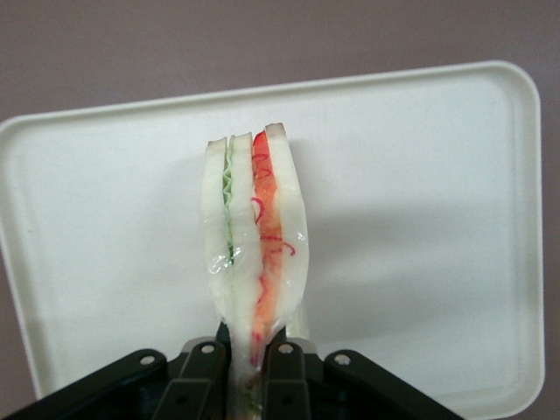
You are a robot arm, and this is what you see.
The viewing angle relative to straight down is 6°.
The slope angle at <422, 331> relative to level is 1°.
